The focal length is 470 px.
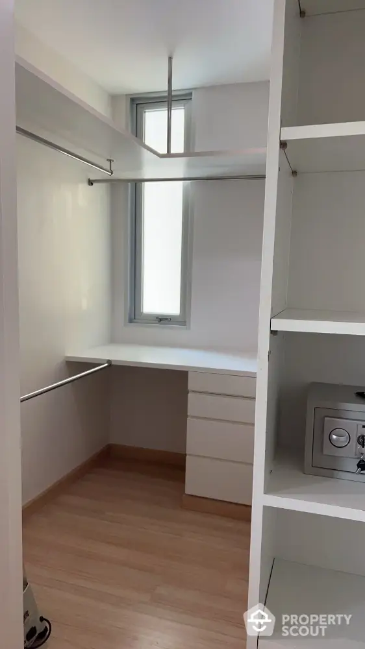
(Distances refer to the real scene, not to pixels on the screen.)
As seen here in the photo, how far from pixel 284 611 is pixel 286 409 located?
0.58 m

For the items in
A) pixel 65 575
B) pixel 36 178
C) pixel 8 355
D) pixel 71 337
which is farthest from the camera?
pixel 71 337

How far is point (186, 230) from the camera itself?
288 centimetres

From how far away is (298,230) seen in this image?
1.46 meters

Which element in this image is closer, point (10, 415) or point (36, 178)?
point (10, 415)

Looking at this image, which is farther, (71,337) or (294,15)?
(71,337)

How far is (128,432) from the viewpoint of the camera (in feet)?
10.4

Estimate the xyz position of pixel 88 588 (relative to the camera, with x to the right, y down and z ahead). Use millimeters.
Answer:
(-366, 1032, 1819)

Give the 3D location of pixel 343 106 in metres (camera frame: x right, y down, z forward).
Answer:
(0.47, -0.64, 1.36)

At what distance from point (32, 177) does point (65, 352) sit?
0.94 m

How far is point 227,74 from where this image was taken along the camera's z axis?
8.20 feet

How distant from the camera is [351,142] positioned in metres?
1.13

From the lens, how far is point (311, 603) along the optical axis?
139cm

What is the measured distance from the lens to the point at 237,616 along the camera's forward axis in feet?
5.54

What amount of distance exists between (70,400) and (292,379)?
61.8 inches

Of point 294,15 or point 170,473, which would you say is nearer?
point 294,15

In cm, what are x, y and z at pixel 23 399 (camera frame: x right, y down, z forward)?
(-61, 29, 181)

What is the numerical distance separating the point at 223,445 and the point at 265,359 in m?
1.30

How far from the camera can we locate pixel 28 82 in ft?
4.63

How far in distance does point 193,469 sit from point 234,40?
2.07 meters

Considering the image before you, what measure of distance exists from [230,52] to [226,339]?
1.51 m

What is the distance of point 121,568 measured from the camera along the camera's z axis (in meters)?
1.96

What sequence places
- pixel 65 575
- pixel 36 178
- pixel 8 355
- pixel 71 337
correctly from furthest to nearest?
pixel 71 337 > pixel 36 178 > pixel 65 575 > pixel 8 355
